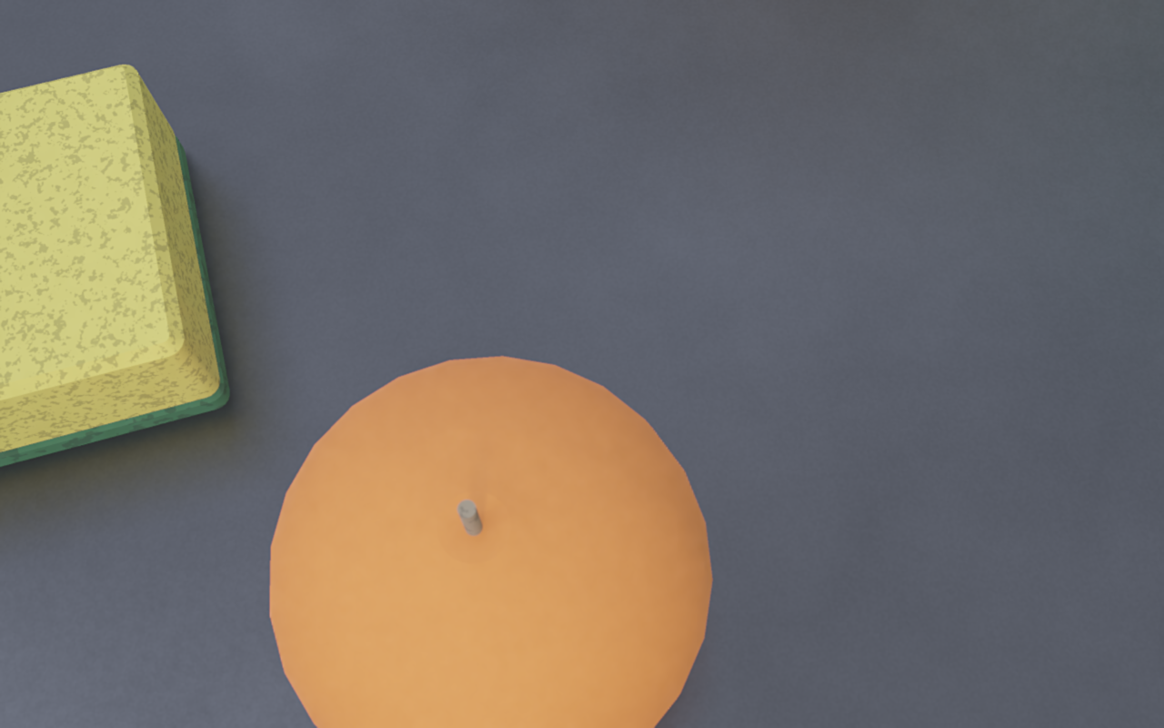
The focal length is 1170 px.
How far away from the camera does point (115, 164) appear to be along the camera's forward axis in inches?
8.80

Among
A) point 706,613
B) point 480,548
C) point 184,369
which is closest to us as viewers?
point 480,548

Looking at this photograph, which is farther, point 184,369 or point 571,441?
point 184,369

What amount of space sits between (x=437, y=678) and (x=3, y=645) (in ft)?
0.362

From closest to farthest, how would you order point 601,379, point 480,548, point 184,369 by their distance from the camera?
point 480,548 < point 184,369 < point 601,379

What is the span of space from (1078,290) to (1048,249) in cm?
1.1

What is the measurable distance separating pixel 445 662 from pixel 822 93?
0.541ft

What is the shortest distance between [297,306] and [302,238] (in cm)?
1.6

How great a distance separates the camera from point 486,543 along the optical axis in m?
0.161

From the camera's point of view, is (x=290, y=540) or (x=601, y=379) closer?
(x=290, y=540)

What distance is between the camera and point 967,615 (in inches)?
8.75

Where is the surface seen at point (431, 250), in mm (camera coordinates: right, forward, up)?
(-32, 252, 24)

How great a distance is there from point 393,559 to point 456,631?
13 mm

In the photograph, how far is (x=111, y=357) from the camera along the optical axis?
20.9cm

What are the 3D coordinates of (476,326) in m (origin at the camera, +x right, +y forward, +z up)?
(-0.022, 0.245, 0.008)

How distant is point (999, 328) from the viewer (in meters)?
0.244

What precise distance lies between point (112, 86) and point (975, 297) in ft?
0.594

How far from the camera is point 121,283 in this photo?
214mm

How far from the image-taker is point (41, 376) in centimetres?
20.8

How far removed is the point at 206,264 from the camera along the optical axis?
25.1 centimetres

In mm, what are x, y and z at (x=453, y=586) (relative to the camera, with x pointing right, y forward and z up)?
(-18, 160, -30)

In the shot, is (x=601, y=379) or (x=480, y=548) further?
(x=601, y=379)

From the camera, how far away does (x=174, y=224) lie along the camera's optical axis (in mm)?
229
